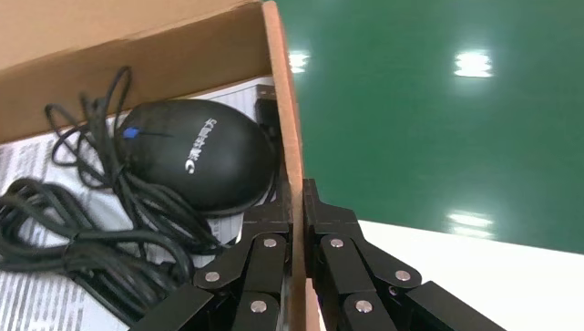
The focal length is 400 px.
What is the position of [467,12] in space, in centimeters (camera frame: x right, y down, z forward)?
(20.0, -17.5, 47.1)

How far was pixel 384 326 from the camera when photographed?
0.081 metres

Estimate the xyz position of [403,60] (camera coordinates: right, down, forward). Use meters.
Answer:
(0.124, -0.116, 0.456)

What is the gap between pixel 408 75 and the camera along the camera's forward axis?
44.4 cm

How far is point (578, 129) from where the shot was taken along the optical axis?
1.237 feet

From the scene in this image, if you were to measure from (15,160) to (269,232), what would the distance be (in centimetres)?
23.4

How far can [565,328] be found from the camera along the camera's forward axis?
30.1 centimetres

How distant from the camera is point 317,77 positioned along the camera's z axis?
0.470 metres

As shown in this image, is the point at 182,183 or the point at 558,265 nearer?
the point at 182,183

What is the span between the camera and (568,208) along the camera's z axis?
0.344 meters

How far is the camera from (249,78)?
0.815 feet

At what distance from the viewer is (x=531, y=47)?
430 millimetres

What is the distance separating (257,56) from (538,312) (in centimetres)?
28.7

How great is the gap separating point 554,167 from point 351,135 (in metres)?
0.186

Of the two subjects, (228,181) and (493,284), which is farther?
(493,284)

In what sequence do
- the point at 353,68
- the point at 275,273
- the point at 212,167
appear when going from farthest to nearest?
the point at 353,68 → the point at 212,167 → the point at 275,273

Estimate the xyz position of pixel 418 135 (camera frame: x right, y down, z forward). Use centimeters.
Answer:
(12.6, -3.0, 40.6)

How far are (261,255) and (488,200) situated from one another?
313mm

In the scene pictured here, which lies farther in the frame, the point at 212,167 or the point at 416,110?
the point at 416,110

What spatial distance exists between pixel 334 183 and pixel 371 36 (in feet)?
0.645

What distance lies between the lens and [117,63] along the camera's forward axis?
225 millimetres

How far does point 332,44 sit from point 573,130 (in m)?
0.265

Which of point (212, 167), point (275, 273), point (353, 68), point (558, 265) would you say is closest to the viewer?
point (275, 273)
